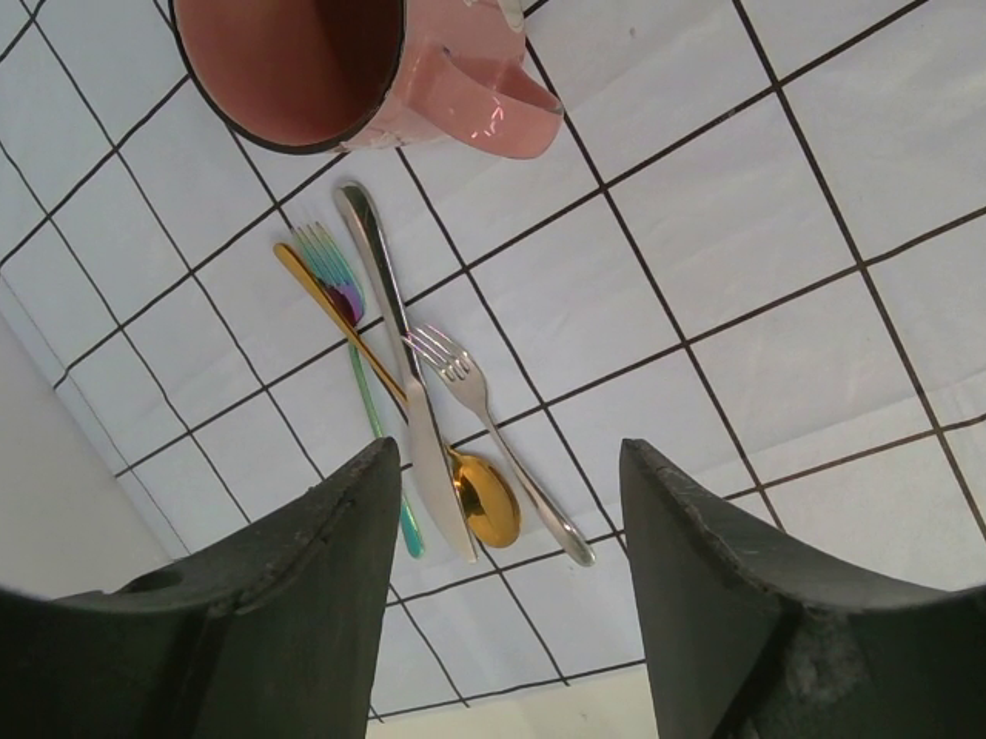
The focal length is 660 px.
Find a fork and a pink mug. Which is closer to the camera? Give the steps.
Fork: at (456, 368), depth ≈ 36.4 cm
Pink mug: at (338, 76), depth ≈ 28.4 cm
Comparison: 28.4 < 36.4
Answer: pink mug
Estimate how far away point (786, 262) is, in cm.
28.8
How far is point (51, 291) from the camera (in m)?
0.452
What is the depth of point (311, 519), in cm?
9.5
